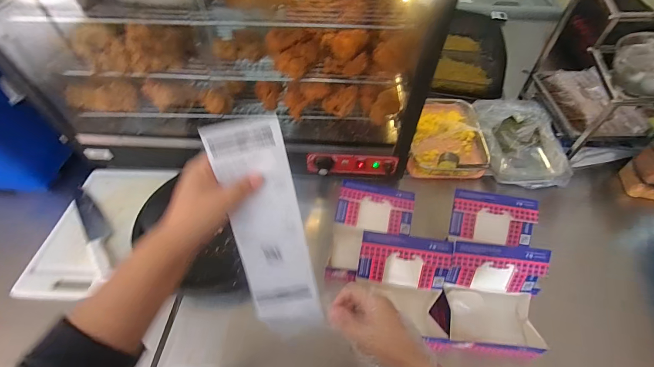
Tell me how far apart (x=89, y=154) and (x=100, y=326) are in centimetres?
69.7

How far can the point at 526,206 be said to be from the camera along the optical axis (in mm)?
652

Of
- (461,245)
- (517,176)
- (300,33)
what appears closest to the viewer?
(461,245)

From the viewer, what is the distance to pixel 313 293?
14.64 inches

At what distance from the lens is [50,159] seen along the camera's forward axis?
84.9 cm

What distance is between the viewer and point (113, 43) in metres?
0.633

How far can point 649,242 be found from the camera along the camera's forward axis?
0.859 meters

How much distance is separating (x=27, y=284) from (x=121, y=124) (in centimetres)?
42.6

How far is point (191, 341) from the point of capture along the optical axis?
62.7 cm

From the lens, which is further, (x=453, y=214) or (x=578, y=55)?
(x=578, y=55)

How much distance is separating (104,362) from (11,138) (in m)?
0.801

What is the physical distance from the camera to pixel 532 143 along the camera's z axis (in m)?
0.920

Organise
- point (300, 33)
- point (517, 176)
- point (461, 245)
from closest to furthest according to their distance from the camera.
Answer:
point (461, 245)
point (300, 33)
point (517, 176)

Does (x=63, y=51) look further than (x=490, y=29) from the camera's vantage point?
No

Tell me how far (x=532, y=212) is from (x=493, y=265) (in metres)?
0.177

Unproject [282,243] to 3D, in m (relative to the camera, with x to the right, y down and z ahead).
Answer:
(-0.053, 0.071, 0.353)

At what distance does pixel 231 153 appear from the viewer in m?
0.313

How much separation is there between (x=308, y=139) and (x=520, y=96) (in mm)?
858

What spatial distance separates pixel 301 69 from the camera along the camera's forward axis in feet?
2.124

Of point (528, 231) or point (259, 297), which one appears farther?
point (528, 231)

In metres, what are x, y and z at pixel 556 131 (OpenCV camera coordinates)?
(0.684, -0.154, 0.895)

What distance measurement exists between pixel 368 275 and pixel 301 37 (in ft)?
1.706

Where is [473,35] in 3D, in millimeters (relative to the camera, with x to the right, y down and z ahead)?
(613, -622, 1257)
